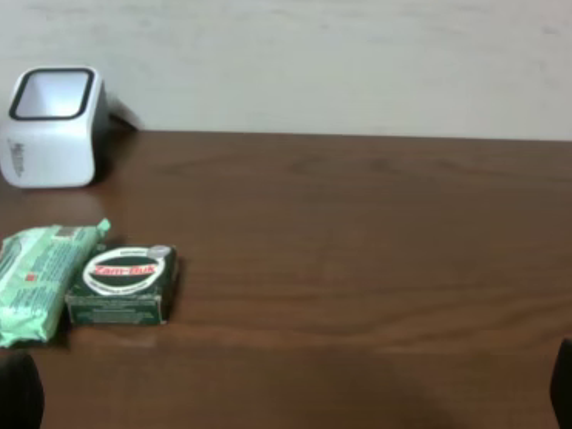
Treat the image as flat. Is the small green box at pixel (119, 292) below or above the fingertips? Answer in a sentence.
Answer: In the image, the small green box at pixel (119, 292) is above the fingertips.
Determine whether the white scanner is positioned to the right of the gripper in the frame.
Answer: No.
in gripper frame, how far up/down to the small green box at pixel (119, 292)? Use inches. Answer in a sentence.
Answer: Shift 4 inches down.
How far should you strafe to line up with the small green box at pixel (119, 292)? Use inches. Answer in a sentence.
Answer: My estimate is 4 inches to the left.
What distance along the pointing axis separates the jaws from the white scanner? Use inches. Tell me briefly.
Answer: About 15 inches, forward only.
